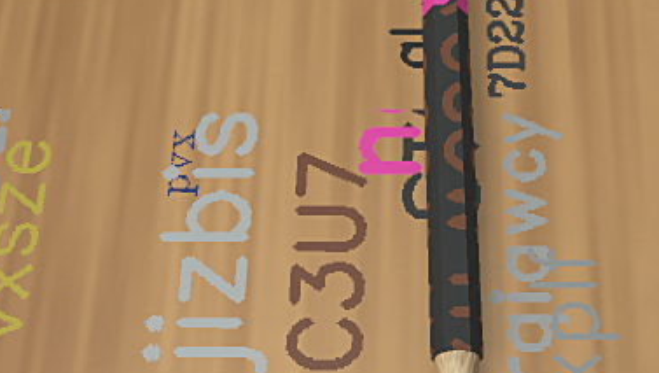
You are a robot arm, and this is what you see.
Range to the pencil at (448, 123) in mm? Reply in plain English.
Roughly 226 mm from the viewpoint.
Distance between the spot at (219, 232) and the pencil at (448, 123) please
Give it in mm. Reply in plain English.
About 39 mm, straight-line.
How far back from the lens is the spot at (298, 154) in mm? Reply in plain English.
The camera is 233 mm from the spot at (298, 154).
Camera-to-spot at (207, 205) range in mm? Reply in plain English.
229 mm or so.
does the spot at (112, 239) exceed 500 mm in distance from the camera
No.
